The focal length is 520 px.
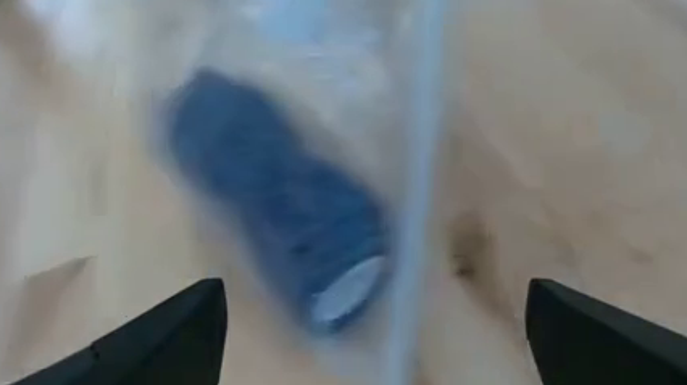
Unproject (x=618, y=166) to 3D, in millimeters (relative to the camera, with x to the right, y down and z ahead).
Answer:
(97, -9, 187)

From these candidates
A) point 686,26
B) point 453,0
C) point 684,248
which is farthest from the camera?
point 453,0

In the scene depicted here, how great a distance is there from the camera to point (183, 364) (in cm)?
7.9

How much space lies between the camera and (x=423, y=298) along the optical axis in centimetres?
17.1

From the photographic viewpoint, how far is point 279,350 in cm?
17.2

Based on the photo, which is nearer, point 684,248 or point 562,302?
point 562,302

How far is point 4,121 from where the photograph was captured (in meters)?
0.315

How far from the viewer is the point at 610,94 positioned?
0.210 m

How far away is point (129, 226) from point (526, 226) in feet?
0.536

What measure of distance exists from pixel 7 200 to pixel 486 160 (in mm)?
234

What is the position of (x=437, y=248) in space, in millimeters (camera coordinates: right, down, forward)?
(33, 20, 183)

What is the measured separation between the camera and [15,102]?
32.8cm

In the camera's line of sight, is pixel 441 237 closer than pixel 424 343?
No

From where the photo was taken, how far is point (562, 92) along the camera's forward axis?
217mm

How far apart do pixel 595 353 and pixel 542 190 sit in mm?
112

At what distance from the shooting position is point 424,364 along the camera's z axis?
15.7 centimetres

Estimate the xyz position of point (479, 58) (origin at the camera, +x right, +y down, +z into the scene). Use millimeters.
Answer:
(62, -61, 243)

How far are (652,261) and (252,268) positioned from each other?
134mm

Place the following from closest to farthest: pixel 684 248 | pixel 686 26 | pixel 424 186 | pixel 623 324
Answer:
1. pixel 623 324
2. pixel 684 248
3. pixel 424 186
4. pixel 686 26

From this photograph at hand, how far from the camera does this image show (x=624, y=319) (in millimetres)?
84

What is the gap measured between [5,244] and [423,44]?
0.220 metres

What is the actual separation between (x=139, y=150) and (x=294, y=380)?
155 mm

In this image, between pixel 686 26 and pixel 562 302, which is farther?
pixel 686 26
